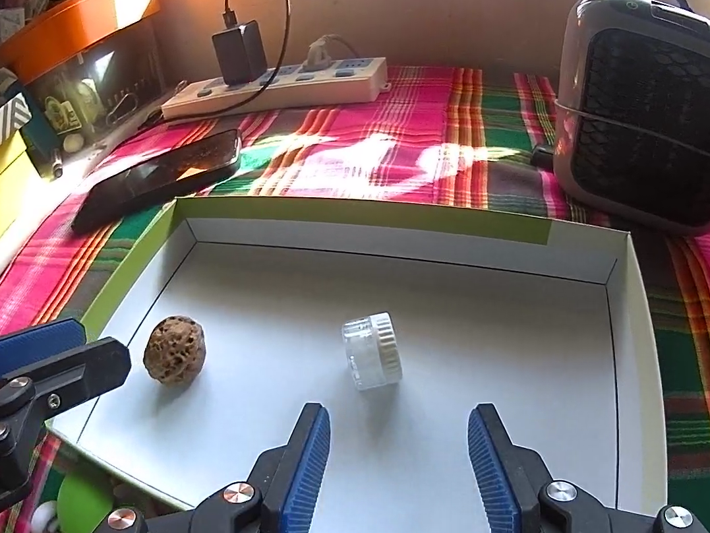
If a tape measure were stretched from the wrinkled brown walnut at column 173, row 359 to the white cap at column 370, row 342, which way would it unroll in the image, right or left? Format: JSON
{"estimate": "right"}
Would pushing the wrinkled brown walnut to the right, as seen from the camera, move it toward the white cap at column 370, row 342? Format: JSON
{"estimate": "yes"}
